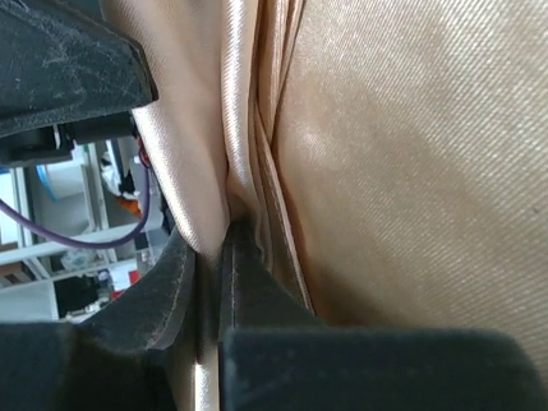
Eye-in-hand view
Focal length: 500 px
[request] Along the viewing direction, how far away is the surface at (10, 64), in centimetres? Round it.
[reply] 9cm.
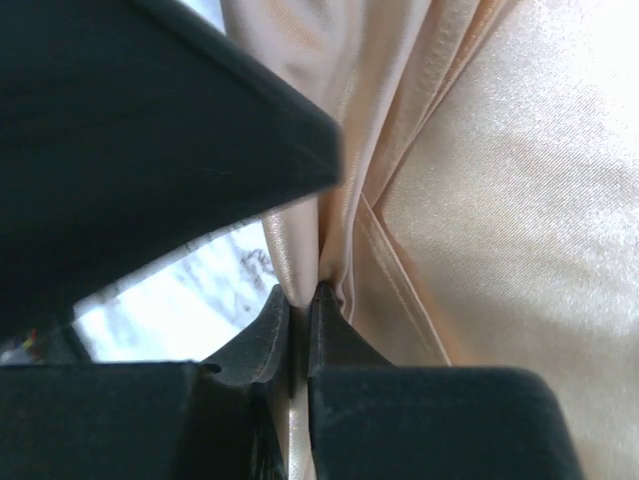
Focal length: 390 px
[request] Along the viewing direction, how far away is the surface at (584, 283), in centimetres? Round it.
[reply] 10cm.
